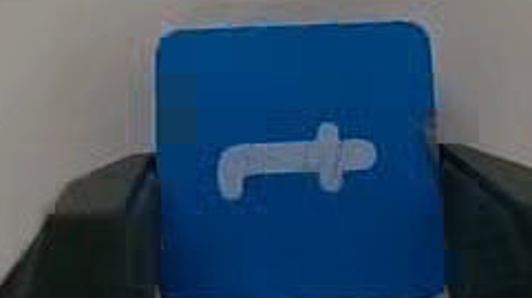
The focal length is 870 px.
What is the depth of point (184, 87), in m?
0.100
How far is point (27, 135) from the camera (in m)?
0.124
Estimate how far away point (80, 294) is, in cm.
7.0
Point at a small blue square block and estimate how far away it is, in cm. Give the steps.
Pixel: (294, 131)
Edges: (160, 170), (433, 160)
Size in pixels = sqrt((433 - 160)^2 + (170 - 160)^2) = 273 px
Real size ≈ 3.0 cm
Distance from the camera = focal length * real size / size in pixels = 870 * 3.0 / 273 = 9.6 cm
